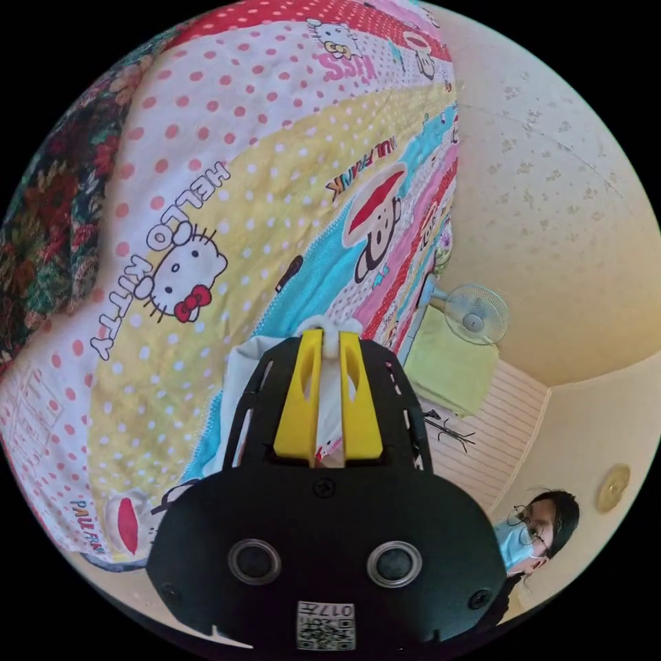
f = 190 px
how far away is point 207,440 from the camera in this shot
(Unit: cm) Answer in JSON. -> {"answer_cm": 15.0}
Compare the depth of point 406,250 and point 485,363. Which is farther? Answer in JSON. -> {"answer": "point 485,363"}
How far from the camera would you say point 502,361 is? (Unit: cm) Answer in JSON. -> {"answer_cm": 195.1}
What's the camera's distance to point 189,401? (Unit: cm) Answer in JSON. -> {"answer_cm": 12.1}
